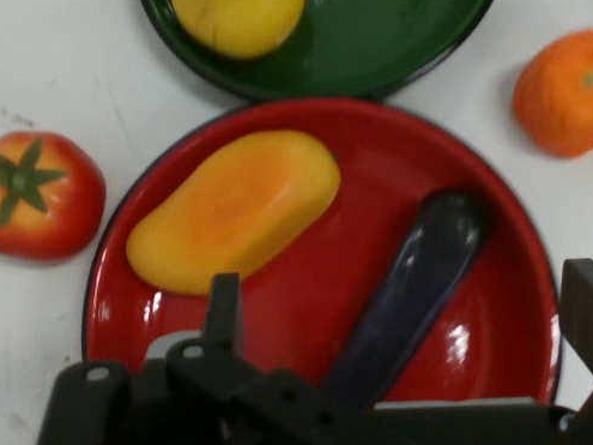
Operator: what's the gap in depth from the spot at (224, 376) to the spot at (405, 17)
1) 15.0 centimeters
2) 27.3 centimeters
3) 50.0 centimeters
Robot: 2)
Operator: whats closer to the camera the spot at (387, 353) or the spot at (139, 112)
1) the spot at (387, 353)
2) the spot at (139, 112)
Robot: 1)
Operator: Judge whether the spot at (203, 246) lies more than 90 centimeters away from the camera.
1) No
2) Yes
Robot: 1)
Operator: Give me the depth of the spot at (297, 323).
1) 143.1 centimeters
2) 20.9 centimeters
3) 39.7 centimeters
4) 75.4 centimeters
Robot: 3)
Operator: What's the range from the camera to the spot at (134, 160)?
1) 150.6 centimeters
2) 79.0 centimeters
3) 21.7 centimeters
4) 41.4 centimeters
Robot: 4)
